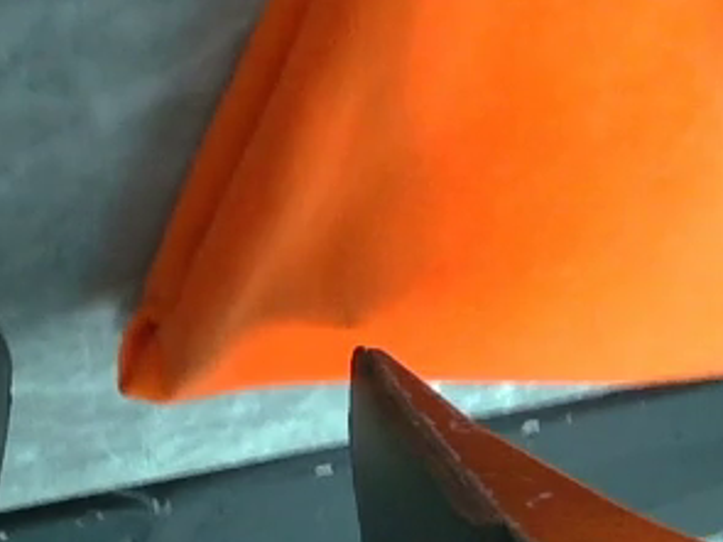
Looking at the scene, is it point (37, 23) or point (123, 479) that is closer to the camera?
point (37, 23)

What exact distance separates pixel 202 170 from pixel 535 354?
0.284ft

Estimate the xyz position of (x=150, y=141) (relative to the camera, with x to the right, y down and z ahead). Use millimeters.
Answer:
(-29, -18, 129)

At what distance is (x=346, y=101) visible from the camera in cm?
12.8

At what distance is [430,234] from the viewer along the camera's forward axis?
0.155 meters

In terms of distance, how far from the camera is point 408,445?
109mm

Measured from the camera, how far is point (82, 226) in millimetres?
134

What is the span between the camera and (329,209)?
0.141 m

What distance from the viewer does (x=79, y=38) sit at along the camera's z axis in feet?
0.366

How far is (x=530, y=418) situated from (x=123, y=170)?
6.15 inches

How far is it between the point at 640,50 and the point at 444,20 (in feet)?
0.120

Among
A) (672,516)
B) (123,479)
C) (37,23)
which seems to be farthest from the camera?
(672,516)

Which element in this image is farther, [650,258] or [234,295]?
[650,258]

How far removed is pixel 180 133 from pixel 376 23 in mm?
30

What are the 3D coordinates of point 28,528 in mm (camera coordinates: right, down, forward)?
(-65, 50, 181)

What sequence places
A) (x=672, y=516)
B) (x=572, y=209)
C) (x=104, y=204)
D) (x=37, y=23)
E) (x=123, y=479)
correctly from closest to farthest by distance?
1. (x=37, y=23)
2. (x=104, y=204)
3. (x=572, y=209)
4. (x=123, y=479)
5. (x=672, y=516)

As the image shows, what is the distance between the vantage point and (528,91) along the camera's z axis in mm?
143

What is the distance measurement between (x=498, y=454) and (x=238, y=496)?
4.70 inches

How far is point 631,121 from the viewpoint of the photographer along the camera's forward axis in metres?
0.157

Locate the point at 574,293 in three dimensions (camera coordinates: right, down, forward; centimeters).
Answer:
(3.8, 0.4, 18.3)

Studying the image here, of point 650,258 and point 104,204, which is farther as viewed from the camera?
point 650,258

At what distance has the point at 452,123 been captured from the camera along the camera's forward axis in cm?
14.0
